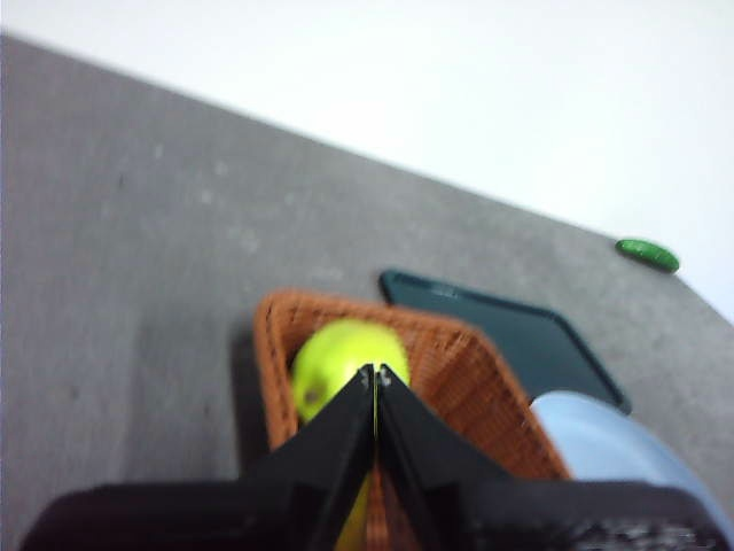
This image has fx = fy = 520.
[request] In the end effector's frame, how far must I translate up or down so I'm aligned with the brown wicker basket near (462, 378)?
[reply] 147 mm down
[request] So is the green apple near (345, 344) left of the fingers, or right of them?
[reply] left
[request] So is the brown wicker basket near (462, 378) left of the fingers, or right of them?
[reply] right
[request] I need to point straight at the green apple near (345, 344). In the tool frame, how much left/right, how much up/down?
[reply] 18 mm left, 73 mm down
